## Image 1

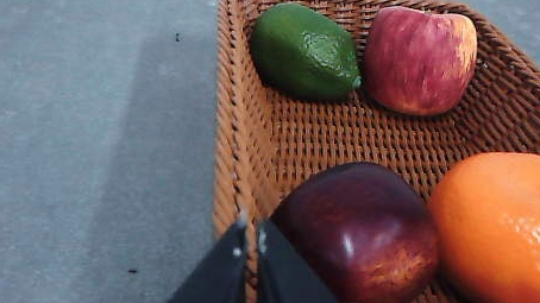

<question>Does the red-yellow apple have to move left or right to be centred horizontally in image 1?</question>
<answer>left</answer>
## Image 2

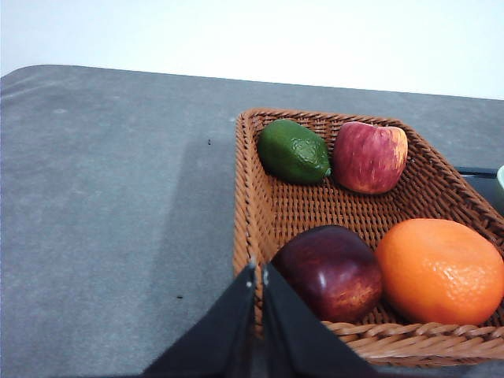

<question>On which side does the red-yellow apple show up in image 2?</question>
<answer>right</answer>
